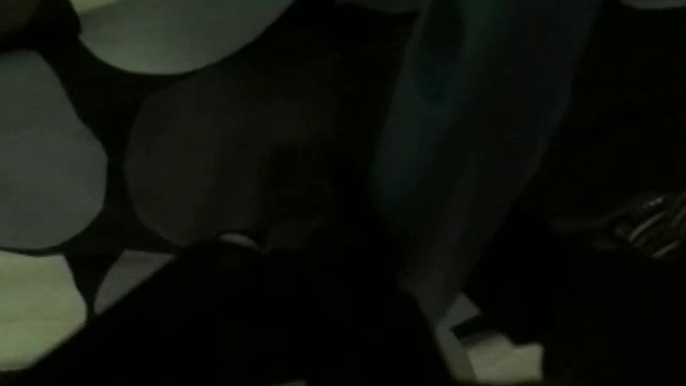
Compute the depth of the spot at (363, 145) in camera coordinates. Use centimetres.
Around 27.2cm.

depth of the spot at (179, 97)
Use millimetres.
Around 251mm.

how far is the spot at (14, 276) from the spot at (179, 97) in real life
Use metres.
Around 0.112m.

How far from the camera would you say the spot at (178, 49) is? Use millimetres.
Around 241mm.

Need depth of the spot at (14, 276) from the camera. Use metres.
Around 0.301m.

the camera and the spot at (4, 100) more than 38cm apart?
No.

